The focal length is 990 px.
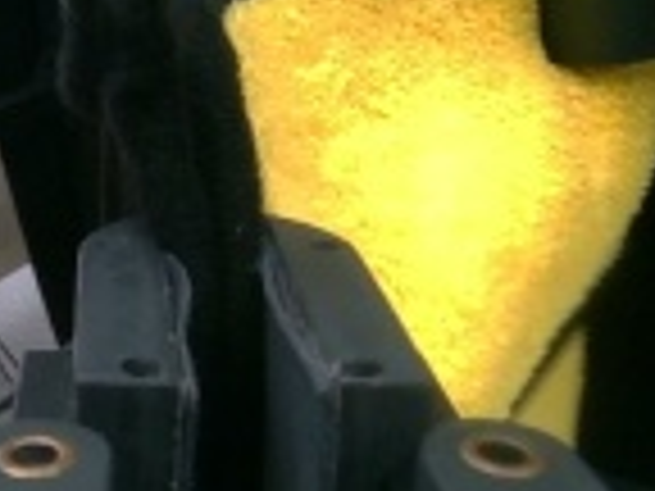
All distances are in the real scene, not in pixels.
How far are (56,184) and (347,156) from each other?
126.2 cm

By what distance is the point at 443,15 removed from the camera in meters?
0.169

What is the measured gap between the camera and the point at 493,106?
175mm

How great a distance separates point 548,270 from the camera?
18.2 centimetres

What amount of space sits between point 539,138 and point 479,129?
0.013 m

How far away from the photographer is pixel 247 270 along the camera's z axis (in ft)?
0.295

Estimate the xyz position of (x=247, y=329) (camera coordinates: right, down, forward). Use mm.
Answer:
(-7, 7, 88)

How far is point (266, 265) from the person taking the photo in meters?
0.090

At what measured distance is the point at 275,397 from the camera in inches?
3.20

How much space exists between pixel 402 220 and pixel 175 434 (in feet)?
0.317

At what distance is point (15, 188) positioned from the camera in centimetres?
136.8

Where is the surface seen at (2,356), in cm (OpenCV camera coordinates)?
(-59.2, 20.5, 173.4)

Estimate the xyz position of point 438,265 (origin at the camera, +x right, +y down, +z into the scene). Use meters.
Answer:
(0.017, 0.003, 0.167)

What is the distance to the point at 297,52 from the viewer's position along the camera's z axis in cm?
14.7

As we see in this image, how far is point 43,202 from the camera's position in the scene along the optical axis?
1.362 m
